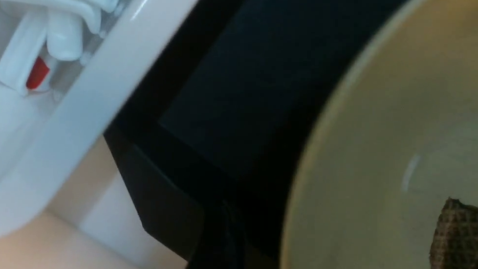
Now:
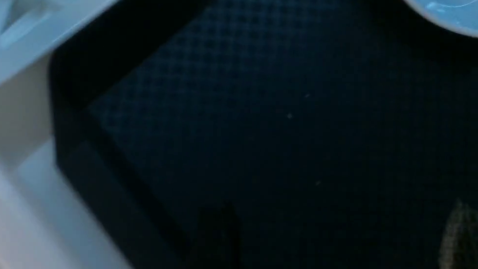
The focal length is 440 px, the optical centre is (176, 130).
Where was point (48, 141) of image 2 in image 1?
[114, 176]
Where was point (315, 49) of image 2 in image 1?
out of view
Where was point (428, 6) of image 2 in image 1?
out of view
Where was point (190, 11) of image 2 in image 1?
out of view
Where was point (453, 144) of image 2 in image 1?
out of view
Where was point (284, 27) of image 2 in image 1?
out of view
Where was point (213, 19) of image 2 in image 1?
out of view
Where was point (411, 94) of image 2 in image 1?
out of view
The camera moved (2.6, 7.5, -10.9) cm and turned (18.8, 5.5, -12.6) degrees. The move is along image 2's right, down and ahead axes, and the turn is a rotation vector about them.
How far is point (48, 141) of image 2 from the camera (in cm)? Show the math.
Match in image 1: (114, 176)
Lens distortion: small
Corrected for the turn = (114, 176) rotated by (-18.8, -5.5, 12.6) degrees = (36, 312)
Shift in y = 312 - 141 = 171 px
Pixels from centre = 312 - 130 = 182 px
Depth = (focal length · move down - pixels from centre · move ahead) / shift = (440 · 7.5 - 182 · (-10.9)) / 171 = (3300 - (-1983.8)) / 171 = 5283.8 / 171 = 30.9 cm
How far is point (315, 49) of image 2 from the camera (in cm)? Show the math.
Match in image 1: out of view, so can't triangulate
Depth by eye ≈ 32.9 cm
